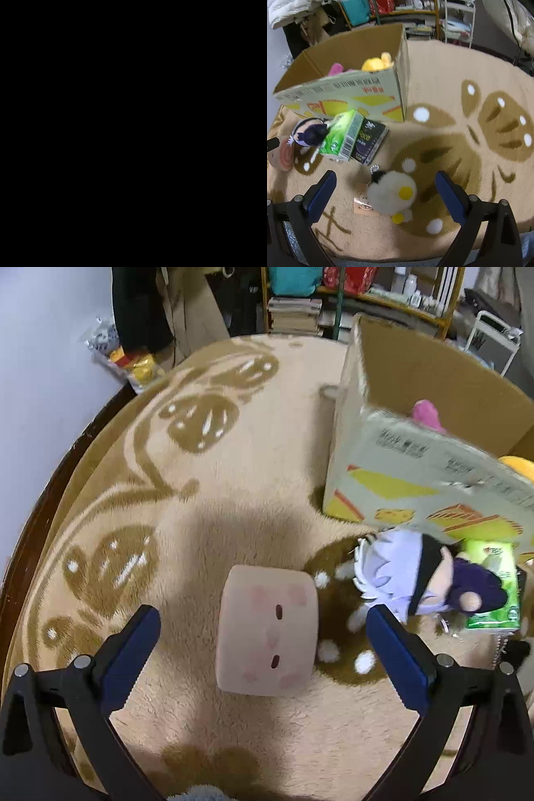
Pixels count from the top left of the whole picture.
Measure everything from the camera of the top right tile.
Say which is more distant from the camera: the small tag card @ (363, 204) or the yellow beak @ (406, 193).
small tag card
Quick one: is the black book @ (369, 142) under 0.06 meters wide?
Yes
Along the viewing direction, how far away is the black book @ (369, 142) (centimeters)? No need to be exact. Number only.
18
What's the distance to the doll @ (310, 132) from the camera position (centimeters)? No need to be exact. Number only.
16
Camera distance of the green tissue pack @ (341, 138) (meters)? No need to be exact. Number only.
0.16
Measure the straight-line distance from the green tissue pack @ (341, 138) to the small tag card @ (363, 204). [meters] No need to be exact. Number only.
0.10
